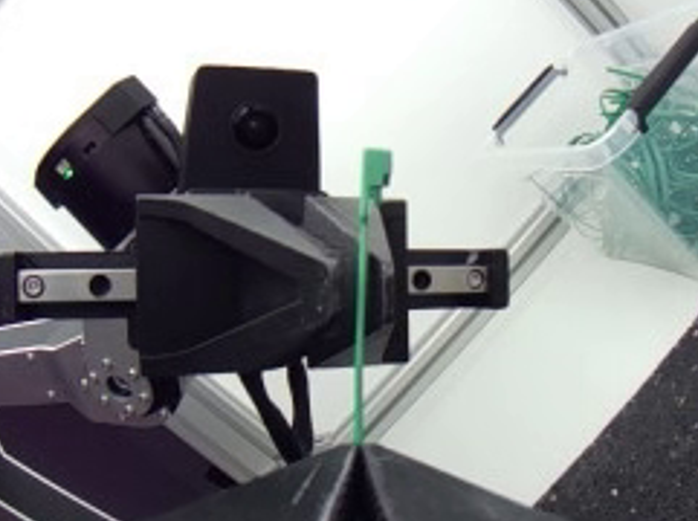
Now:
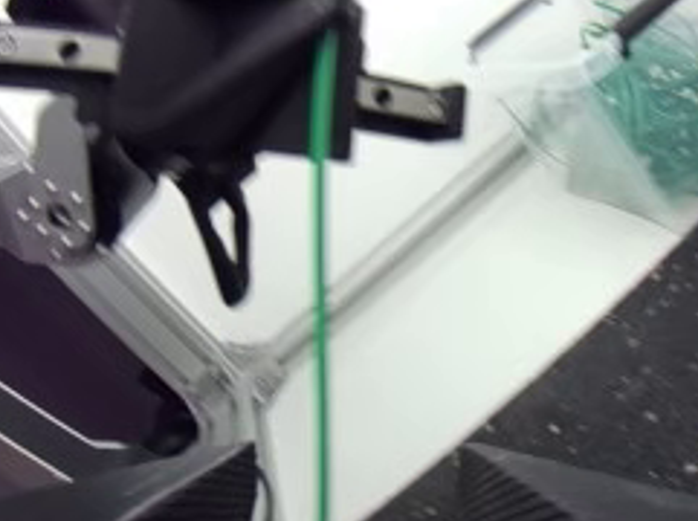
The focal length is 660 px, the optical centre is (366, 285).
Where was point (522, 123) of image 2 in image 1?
[553, 196]
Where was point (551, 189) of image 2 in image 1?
[589, 255]
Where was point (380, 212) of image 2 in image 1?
hidden
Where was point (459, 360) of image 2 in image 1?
[520, 433]
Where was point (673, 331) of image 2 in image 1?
out of view
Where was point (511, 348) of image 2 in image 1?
[568, 417]
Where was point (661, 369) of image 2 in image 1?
out of view
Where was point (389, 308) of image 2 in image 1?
[448, 388]
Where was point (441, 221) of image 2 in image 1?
hidden
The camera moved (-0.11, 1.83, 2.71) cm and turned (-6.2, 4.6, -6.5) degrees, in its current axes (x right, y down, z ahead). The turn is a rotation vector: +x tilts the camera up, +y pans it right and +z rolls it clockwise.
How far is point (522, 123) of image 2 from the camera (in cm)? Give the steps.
Match in image 1: (553, 196)
Lens distortion: too large to triangulate
Estimated depth ≈ 61.6 cm
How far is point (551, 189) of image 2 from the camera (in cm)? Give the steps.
Match in image 1: (589, 255)
Lens distortion: too large to triangulate
Estimated depth ≈ 70.8 cm
